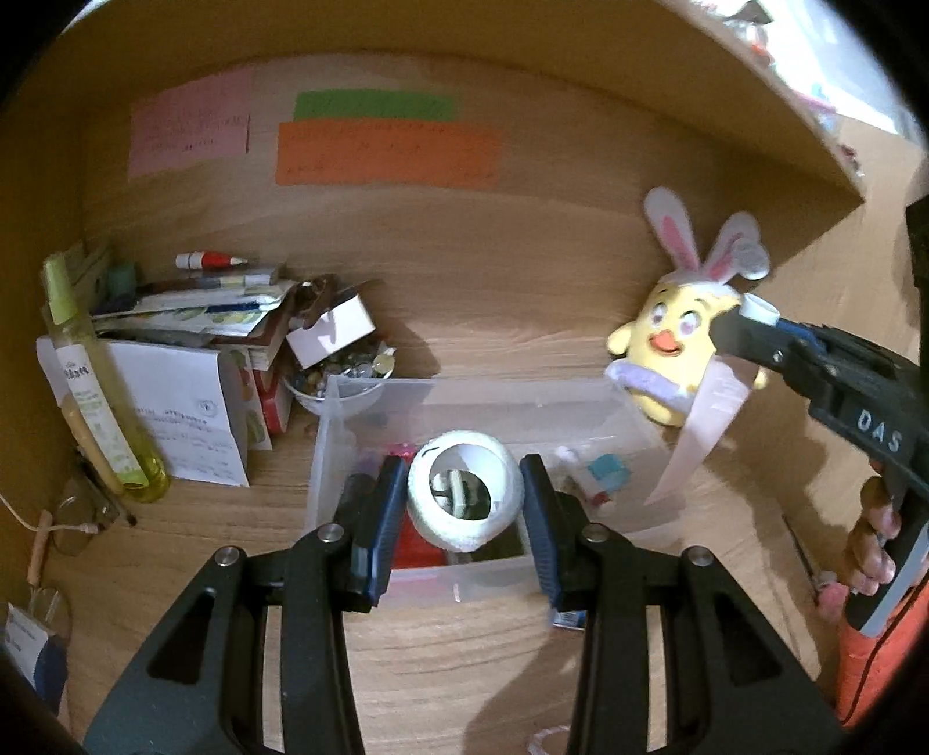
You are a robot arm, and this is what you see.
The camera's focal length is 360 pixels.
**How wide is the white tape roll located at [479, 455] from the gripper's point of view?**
Approx. 38 mm.

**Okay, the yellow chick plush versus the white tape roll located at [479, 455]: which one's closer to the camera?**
The white tape roll.

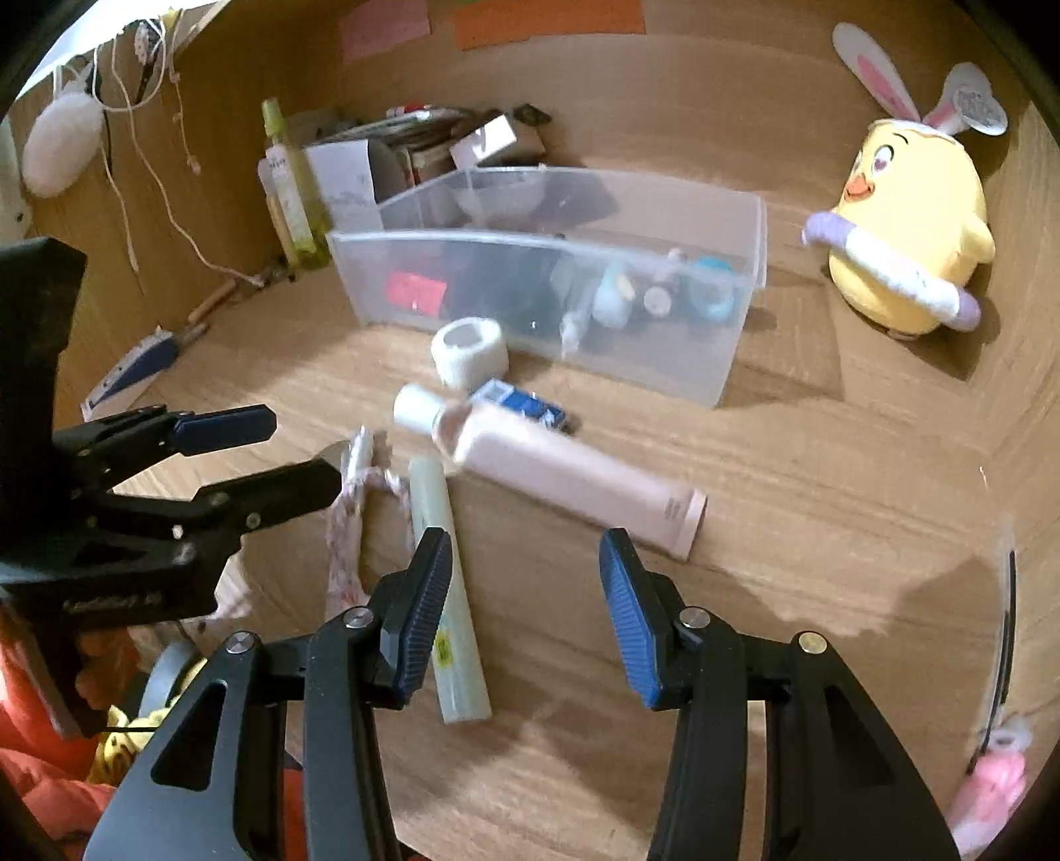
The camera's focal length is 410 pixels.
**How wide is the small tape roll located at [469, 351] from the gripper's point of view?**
Approx. 37 mm.

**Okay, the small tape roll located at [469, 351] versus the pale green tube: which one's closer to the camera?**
The pale green tube.

